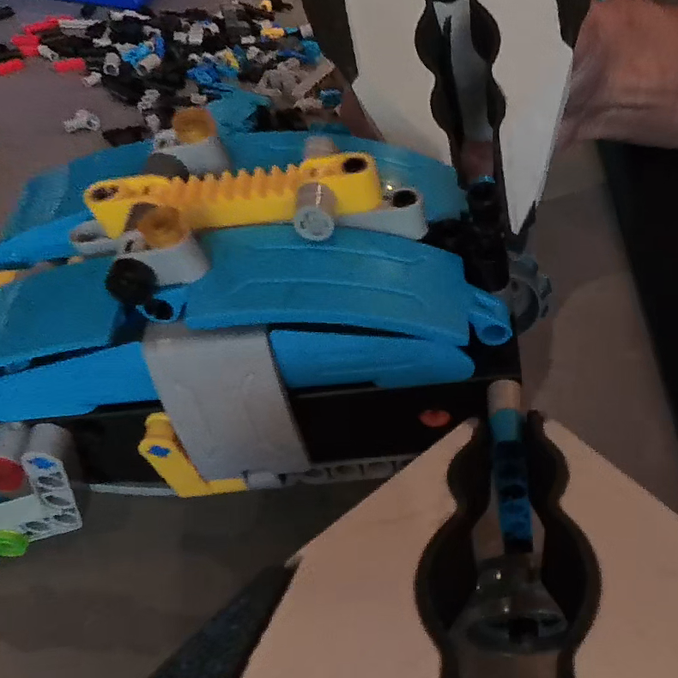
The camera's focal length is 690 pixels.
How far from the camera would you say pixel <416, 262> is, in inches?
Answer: about 5.8in
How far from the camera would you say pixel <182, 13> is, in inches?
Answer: about 22.1in
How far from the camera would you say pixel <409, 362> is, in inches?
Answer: about 5.5in
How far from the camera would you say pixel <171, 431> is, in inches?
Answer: about 6.1in
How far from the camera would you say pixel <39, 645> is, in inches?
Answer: about 7.7in
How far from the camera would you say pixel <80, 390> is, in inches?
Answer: about 6.1in
